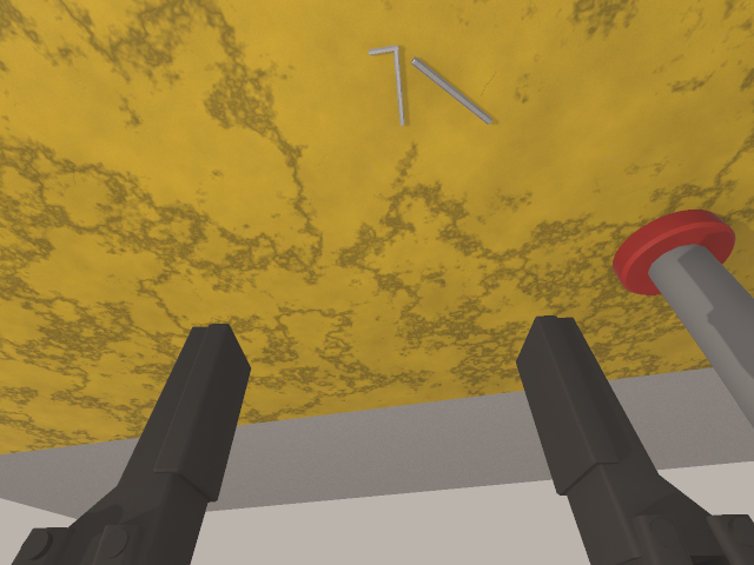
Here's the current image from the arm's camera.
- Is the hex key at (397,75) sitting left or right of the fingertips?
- Right!
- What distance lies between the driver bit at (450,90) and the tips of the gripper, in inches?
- The fingertips are 7.4 in from the driver bit at (450,90).
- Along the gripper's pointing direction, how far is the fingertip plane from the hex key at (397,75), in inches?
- Close to 7.2 in.
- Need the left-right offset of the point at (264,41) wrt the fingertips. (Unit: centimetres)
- Just about 6.5 cm to the left.
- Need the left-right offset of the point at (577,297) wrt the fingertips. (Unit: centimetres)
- Approximately 21.2 cm to the right.
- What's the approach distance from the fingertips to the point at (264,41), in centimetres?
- It's 18.4 cm.
